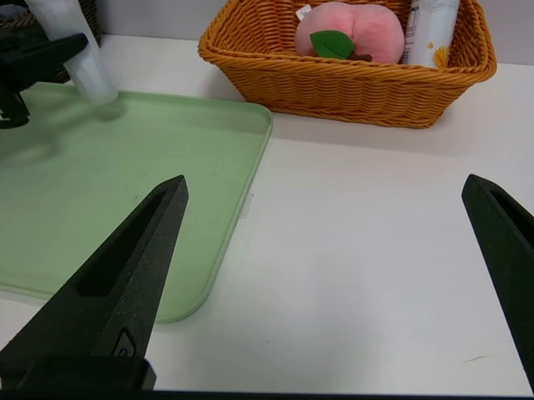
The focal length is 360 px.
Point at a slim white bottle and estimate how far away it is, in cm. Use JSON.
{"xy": [429, 28], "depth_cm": 37.9}
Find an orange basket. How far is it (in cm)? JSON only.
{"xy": [387, 95], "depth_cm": 36.3}
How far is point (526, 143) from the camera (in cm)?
39.5
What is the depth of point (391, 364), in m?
0.244
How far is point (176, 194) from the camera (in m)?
0.116
